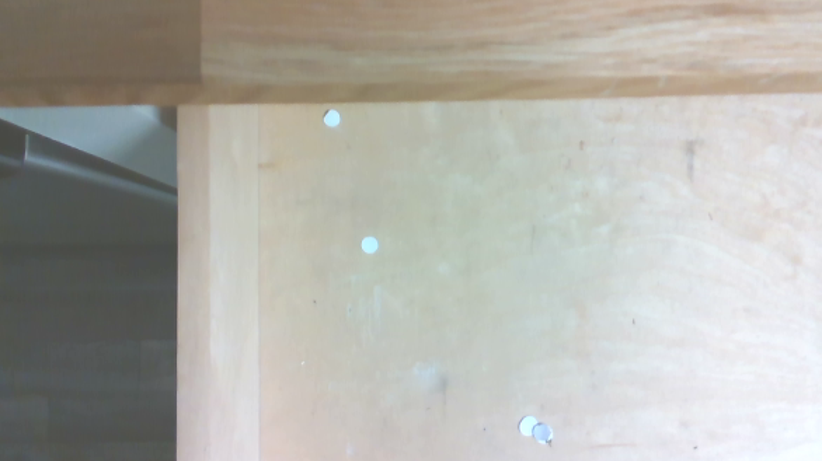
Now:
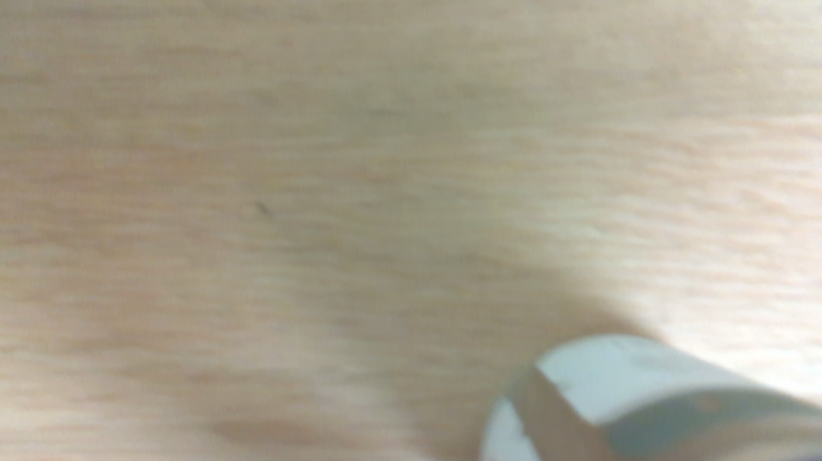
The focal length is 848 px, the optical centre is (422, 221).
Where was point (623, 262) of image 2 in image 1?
out of view
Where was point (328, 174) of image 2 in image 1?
out of view
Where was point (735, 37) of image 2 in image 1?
out of view
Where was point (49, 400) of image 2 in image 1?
out of view
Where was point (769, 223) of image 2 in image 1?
out of view
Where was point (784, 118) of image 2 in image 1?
out of view
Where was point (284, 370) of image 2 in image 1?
out of view
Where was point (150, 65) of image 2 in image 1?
out of view
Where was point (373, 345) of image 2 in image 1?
out of view
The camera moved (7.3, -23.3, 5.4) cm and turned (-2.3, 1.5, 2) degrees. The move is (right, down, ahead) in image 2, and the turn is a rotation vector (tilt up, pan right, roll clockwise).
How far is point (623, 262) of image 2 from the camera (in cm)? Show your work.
Match in image 1: out of view, so can't triangulate
Depth by eye ≈ 15.3 cm
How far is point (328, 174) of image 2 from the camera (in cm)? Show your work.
Match in image 1: out of view, so can't triangulate
Depth by eye ≈ 15.3 cm
